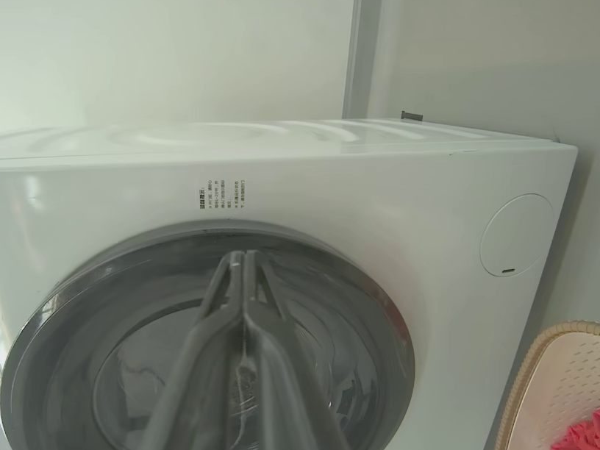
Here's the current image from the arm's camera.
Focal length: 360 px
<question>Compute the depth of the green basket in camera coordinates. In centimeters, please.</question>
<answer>I don't see any green basket in this image.</answer>
<question>Find the depth of the basket. In centimeters, please.</question>
<answer>Its depth is about 41.4 centimeters.</answer>
